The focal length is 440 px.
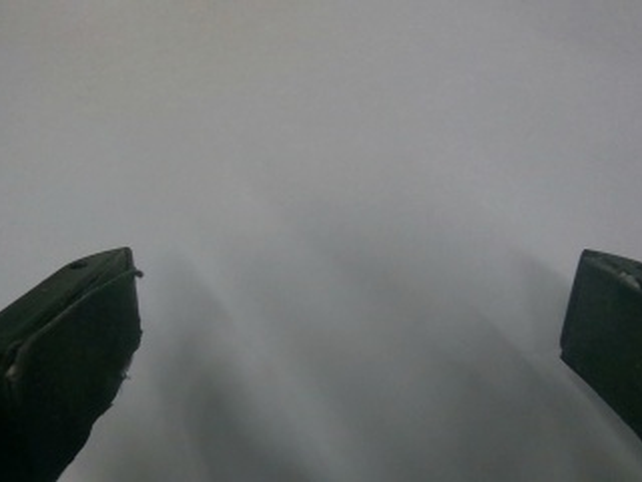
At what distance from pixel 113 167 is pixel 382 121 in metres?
0.095

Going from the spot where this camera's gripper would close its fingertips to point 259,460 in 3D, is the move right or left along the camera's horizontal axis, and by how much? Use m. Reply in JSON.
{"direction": "left", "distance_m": 0.018}

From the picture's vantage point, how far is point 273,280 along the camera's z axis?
0.402 feet

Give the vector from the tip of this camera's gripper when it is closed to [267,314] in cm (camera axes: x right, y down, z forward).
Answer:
(-1.9, 1.3, 0.4)

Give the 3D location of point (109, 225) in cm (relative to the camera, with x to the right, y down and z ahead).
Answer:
(-6.7, -0.5, 13.6)

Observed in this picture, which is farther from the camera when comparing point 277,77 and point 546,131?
point 277,77

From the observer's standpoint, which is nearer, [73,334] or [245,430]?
[73,334]

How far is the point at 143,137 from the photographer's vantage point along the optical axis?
6.15 inches

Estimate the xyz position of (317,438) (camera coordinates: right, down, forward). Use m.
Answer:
(-0.001, 0.045, 0.100)

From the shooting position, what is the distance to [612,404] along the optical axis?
79 millimetres

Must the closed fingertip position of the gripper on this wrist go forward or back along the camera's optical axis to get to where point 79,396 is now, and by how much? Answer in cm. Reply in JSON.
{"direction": "back", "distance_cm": 4.6}

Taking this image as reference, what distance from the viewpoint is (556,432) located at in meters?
0.098

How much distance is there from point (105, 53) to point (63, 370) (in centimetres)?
16.9

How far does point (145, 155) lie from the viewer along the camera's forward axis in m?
0.151

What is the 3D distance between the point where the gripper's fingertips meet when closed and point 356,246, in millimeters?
16

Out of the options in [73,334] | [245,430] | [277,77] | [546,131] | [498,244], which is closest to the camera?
[73,334]

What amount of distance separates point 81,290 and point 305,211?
7.5 cm

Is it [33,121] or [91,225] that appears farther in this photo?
[33,121]

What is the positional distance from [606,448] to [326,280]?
2.91 inches

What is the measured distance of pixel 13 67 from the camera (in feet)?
0.606

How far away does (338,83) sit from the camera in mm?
166

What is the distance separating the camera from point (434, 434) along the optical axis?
99 millimetres

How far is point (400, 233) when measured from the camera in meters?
0.128

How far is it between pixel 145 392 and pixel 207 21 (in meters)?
0.162

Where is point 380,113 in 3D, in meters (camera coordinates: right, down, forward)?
(0.021, -0.045, 0.156)

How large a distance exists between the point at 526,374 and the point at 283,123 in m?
0.109

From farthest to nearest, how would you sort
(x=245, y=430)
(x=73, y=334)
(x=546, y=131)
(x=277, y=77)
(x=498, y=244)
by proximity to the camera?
(x=277, y=77), (x=546, y=131), (x=498, y=244), (x=245, y=430), (x=73, y=334)
